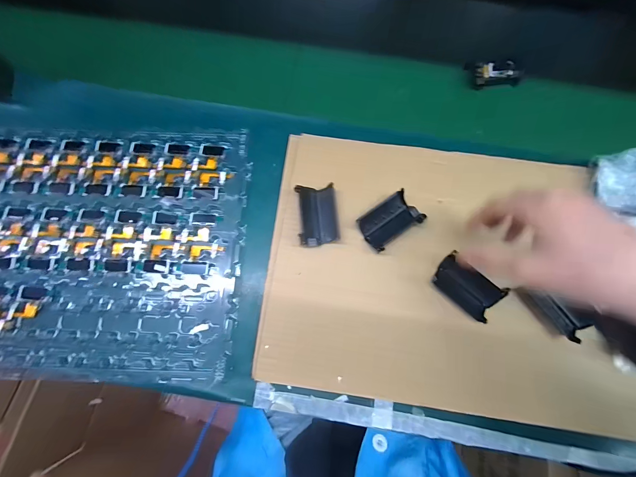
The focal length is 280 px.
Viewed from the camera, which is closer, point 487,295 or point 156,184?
point 487,295

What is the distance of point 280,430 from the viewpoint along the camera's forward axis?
39.4 cm

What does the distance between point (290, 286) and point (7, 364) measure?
1.022 feet

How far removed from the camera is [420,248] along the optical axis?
1.084 feet

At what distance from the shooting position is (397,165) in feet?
1.210

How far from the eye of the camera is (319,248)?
0.328 metres

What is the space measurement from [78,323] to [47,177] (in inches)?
7.56

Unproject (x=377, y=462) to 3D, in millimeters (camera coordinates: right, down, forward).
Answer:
(76, 288, 359)

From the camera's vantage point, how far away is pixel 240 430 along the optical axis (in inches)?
15.91

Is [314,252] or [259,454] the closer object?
[314,252]

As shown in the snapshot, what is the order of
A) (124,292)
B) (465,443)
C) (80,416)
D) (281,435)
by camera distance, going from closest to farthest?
(465,443)
(124,292)
(281,435)
(80,416)

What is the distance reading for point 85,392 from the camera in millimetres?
648

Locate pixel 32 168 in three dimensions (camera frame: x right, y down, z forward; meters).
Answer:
(-0.362, -0.089, 0.355)

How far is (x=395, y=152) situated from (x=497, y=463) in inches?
25.26

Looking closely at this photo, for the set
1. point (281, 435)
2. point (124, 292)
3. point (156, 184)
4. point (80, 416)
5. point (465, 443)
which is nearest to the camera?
point (465, 443)

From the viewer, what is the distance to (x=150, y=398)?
2.675ft

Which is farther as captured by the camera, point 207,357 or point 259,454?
point 259,454

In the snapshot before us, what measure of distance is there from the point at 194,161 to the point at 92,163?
0.132 m

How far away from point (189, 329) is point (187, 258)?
8.1 cm

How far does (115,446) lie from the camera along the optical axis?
2.364 feet

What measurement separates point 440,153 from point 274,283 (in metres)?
0.269

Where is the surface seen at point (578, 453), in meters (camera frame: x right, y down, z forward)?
(0.272, 0.225, 0.292)

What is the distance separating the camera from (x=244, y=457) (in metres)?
0.382
